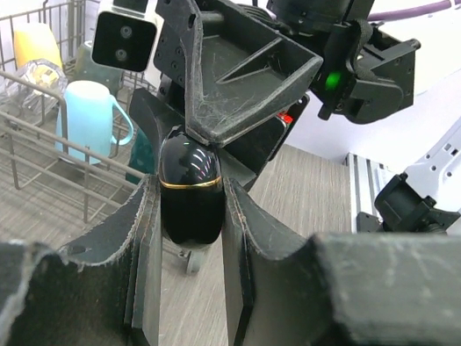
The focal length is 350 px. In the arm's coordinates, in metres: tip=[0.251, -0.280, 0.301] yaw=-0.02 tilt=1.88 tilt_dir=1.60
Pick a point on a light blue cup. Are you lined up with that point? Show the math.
Light blue cup: pixel (90, 101)
Spot straight below the gripper: (193, 184)
Error right in the image ≈ -0.124 m
Error up in the image ≈ 0.317 m
Image right, in the arm's axes = (cos(yaw), sin(yaw)) = (cos(-0.02), sin(-0.02)) = (1.000, -0.020)
Image up, in the arm's axes = (-sin(yaw), cos(yaw)) = (0.020, 1.000)
Move = error right · image right + error up · image up = -0.124 · (1.000, -0.020) + 0.317 · (0.020, 1.000) = (-0.118, 0.319) m
Target = tip + move = (0.251, -0.280) + (-0.118, 0.319) = (0.133, 0.039) m
Length of the move = √((-0.118)² + 0.319²) = 0.340 m
Lined up (within 0.02 m)? 0.340 ≥ 0.02, so no
